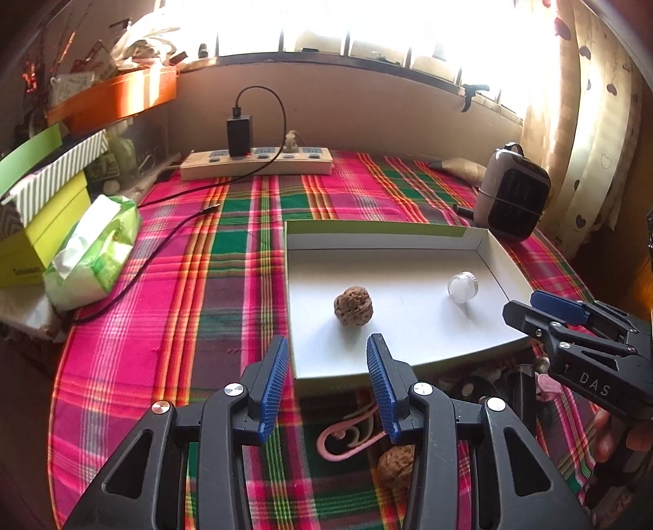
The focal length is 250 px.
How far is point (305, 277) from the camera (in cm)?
22.2
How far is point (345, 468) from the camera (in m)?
0.120
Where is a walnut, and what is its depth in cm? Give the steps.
Pixel: (352, 308)
Edges: (353, 286), (353, 325)
Size in pixels = 325 − 286 = 39 px
Actual size ≈ 2.9 cm
Depth = focal length × actual size ÷ size in pixels = 250 × 2.9 ÷ 39 = 18.6 cm
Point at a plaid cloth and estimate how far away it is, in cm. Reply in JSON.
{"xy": [205, 312], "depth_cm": 18.7}
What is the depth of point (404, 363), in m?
0.092
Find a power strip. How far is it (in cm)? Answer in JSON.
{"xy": [311, 160], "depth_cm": 36.9}
